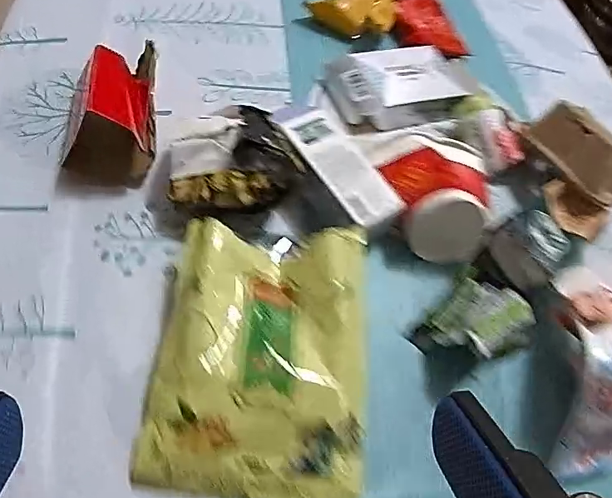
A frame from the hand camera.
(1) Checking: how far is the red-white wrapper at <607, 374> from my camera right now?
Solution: Estimated at 24.3 cm.
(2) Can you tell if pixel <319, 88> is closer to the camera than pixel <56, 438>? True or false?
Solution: false
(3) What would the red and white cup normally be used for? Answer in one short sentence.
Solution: It is normally used for holding a drink.
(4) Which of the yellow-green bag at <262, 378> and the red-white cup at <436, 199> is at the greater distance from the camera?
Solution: The red-white cup, by depth.
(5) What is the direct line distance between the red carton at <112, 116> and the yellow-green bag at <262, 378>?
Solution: The distance is about 16.2 cm.
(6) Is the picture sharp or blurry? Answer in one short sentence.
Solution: The picture is rather blurry, so small print is hard to read.
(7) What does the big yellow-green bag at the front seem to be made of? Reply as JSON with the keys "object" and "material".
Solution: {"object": "yellow-green bag", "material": "plastic"}
